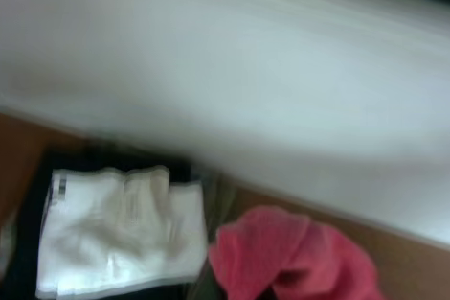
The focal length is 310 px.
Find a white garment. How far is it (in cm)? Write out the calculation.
Position in the image: (123, 243)
Endpoints: (41, 236), (205, 232)
Size in pixels = √((205 - 41)² + (236 - 232)²) = 164 px
True size ≈ 22.5 cm
Distance = focal length · true size / size in pixels = 310 · 22.5 / 164 = 42.5 cm
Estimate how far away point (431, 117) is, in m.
0.400
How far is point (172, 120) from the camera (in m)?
0.545
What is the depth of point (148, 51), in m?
0.434
